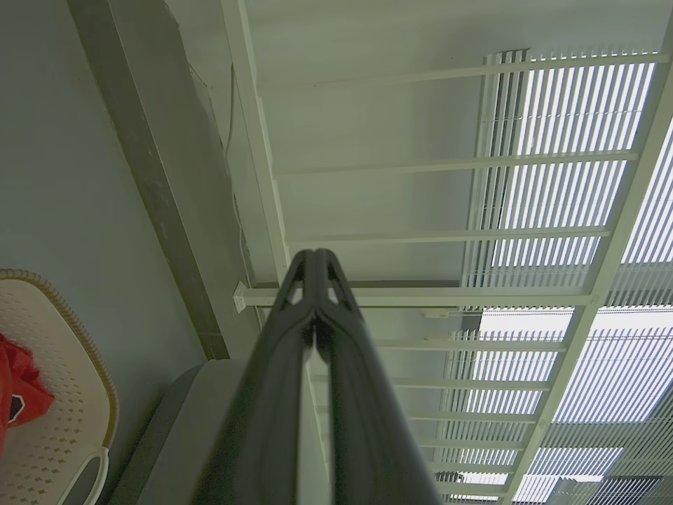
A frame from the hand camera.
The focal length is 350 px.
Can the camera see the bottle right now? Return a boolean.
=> false
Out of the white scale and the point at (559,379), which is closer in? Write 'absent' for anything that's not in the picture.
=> absent
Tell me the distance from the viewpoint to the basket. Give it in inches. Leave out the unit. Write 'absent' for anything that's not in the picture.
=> 15.6
